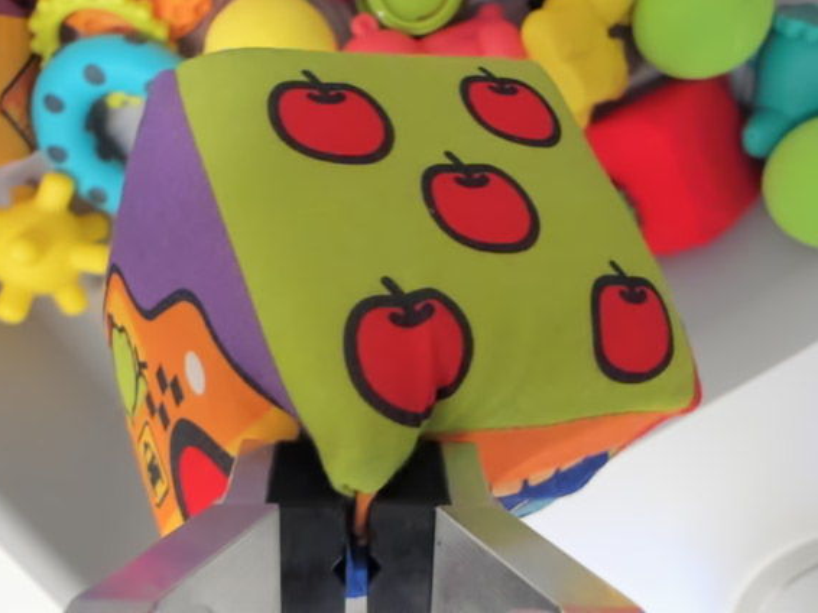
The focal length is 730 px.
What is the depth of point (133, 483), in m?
0.398
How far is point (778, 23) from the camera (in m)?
0.332
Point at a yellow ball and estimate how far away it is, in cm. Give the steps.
Position in the image: (260, 19)
Edges: (212, 21), (325, 20)
Span in pixels = sqrt((325 - 212)^2 + (21 - 20)^2) = 113 px
Physical span ≈ 5.0 cm
Depth = focal length * physical span / span in pixels = 730 * 5.0 / 113 = 32.3 cm
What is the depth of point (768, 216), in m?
0.368
